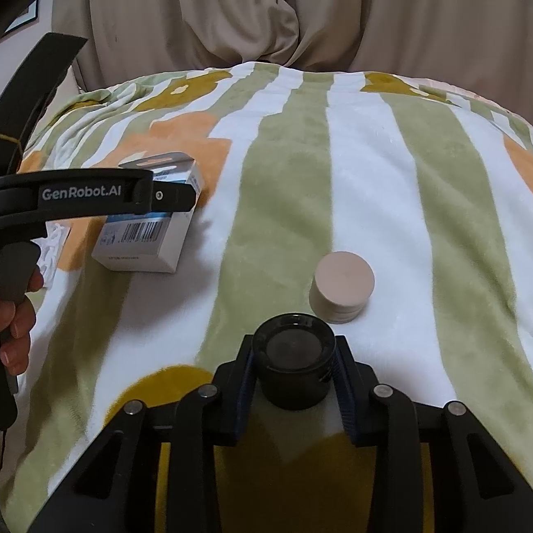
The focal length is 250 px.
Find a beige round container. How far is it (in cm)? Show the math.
Location: (343, 287)
Opposite edges: (313, 278), (370, 297)
Size in pixels = √((370 − 313)² + (297 − 278)²) = 60 px
Physical size ≈ 3.1 cm
Depth = focal length × physical size ÷ size in pixels = 250 × 3.1 ÷ 60 = 12.9 cm
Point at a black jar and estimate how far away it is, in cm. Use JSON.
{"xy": [293, 361], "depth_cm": 9.4}
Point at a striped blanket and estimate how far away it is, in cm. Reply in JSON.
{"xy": [374, 172], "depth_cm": 17.1}
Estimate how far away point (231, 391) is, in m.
0.076
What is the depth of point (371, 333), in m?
0.135
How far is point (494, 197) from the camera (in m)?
0.144
